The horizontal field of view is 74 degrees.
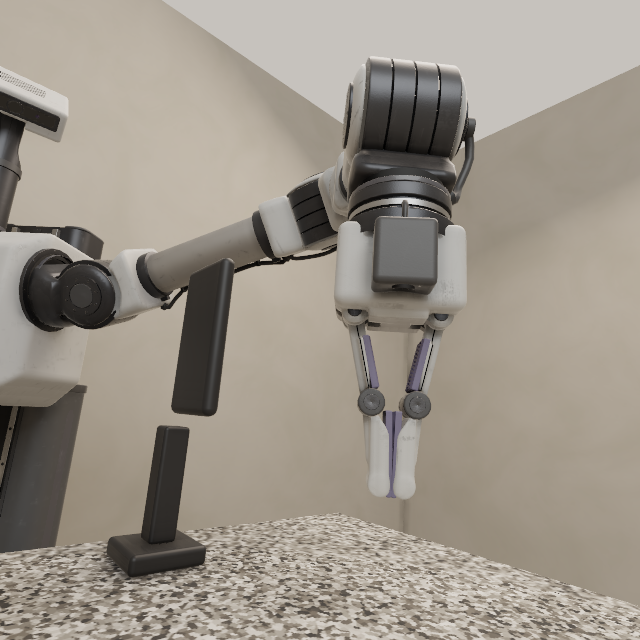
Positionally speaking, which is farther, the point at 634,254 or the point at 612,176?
the point at 612,176

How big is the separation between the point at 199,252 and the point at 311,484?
1696mm

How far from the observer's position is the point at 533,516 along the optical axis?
1.943 m

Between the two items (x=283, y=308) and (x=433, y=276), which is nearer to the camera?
(x=433, y=276)

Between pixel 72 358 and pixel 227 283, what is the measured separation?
19.82 inches

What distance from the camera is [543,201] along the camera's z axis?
220.2cm

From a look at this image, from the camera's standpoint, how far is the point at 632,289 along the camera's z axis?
6.001ft

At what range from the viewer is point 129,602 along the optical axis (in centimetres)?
26.7

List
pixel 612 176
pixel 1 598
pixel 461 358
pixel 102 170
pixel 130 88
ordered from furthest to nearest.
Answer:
pixel 461 358 → pixel 612 176 → pixel 130 88 → pixel 102 170 → pixel 1 598

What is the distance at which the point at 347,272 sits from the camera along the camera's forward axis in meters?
0.233

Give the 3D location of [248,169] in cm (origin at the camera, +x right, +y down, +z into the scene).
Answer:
(-34.0, -71.7, 202.9)

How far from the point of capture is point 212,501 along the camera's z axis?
171.1 centimetres

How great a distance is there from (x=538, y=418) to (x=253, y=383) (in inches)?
52.93

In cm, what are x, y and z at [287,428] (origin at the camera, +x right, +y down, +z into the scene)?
(-15.2, 50.8, 199.5)

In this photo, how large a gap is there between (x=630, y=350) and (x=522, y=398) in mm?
500

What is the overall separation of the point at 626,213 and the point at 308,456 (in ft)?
5.995

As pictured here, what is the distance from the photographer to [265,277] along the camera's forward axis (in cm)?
201.7

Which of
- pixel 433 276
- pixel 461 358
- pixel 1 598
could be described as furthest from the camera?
pixel 461 358

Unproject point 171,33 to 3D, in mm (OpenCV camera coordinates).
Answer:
(-643, -1241, 1847)

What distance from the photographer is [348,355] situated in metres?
2.319

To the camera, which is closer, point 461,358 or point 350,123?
point 350,123

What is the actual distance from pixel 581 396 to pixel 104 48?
8.017 ft

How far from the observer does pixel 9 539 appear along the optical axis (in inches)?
28.42
